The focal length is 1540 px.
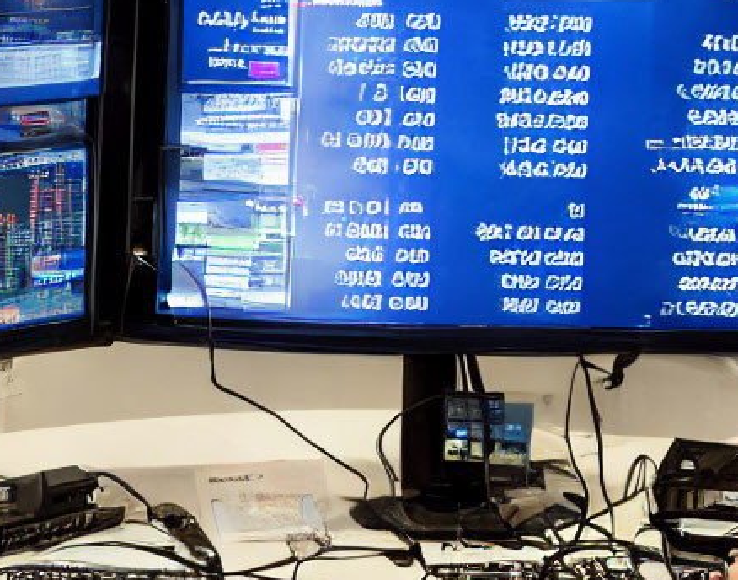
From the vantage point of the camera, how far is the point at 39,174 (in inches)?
64.5

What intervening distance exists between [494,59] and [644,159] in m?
0.20

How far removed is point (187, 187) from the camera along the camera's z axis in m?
1.67

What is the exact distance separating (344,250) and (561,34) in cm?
33

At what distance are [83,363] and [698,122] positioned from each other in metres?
0.85

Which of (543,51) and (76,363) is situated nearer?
(543,51)

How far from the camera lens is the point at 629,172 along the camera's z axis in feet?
5.49

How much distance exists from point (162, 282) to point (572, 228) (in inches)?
17.7

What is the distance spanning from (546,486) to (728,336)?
295mm

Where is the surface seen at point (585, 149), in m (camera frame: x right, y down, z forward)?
(0.23, -0.15, 1.66)

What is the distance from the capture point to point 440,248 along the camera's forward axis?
1680 mm

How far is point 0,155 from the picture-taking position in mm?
1602

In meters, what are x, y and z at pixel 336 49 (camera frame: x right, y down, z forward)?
(-0.03, -0.26, 1.63)

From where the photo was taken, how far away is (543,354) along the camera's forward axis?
1703 mm

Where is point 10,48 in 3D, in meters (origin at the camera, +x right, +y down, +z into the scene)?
(-0.37, -0.25, 1.59)

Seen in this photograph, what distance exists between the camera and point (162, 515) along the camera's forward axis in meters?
1.74

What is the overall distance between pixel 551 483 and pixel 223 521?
0.40m

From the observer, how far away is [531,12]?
1626mm

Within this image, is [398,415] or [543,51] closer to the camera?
[543,51]

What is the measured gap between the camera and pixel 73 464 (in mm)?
1851

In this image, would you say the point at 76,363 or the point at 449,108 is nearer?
the point at 449,108
